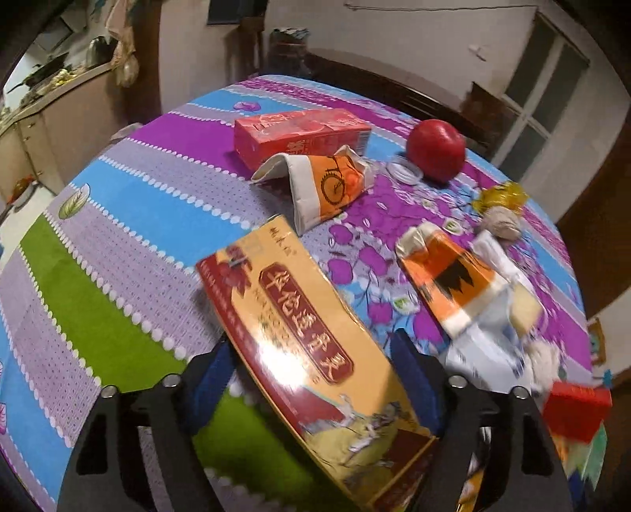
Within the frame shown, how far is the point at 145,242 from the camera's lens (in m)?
0.151

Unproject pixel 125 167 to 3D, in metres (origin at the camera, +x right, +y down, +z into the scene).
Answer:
(-0.213, -0.112, 0.192)

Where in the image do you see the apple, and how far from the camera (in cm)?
(435,149), 24.4 cm

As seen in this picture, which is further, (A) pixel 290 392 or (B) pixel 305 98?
(B) pixel 305 98

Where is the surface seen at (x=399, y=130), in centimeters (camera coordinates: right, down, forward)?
(15.1, -24.4, 36.1)

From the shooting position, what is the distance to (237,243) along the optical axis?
12.7 centimetres

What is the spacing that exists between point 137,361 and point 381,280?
176 millimetres

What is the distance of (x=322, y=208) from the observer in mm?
183

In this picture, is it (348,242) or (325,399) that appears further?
(348,242)

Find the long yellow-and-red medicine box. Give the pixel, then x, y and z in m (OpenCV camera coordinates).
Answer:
(303, 354), at (-0.005, 0.039, 0.103)

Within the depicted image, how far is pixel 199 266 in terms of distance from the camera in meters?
0.118

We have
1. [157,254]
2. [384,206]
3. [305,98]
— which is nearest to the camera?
[157,254]

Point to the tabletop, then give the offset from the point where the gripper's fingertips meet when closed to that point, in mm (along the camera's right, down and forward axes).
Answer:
[118,252], offset (-153, -46, 11)

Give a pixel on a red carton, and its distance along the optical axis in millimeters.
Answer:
[299, 133], 198 millimeters

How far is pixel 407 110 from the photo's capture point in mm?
825

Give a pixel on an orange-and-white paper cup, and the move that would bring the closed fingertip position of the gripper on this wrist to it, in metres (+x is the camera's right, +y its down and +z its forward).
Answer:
(323, 184), offset (0.007, -0.098, 0.048)

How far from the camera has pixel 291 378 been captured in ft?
0.320

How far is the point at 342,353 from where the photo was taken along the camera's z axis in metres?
0.105

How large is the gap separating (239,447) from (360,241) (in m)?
0.168

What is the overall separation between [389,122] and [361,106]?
7.3 cm

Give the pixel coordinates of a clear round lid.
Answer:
[404, 169]

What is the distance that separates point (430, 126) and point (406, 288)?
218 millimetres

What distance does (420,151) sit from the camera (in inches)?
10.12
